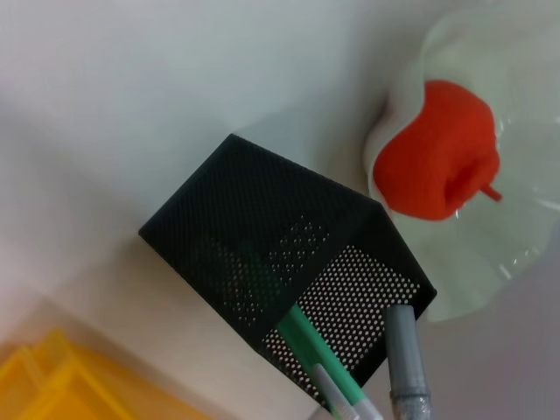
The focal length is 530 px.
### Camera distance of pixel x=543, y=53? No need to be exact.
Somewhere near 0.35 meters.

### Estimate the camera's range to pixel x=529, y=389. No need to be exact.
It's about 0.36 meters away.

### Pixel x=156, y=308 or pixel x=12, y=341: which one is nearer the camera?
The closer one is pixel x=12, y=341.

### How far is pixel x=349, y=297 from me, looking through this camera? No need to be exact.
Looks like 0.26 meters.

